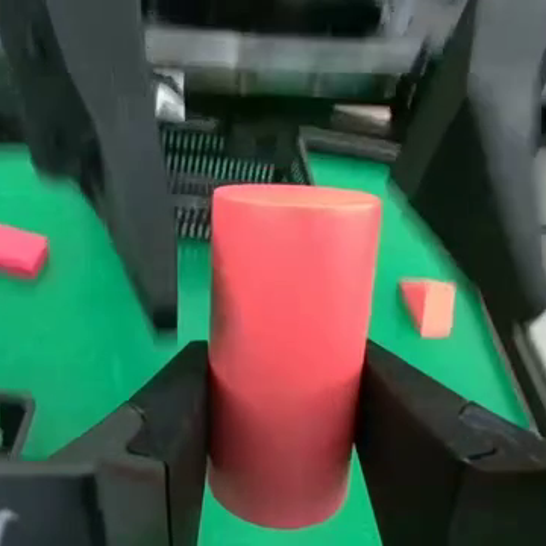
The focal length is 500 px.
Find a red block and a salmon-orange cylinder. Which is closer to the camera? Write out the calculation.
Red block: at (2, 247), depth ≈ 37.0 cm
Salmon-orange cylinder: at (294, 232), depth ≈ 7.6 cm
Comparison: 7.6 < 37.0
Answer: salmon-orange cylinder
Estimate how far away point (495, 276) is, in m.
0.089
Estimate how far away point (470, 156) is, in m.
0.096
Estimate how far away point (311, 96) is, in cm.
14.3
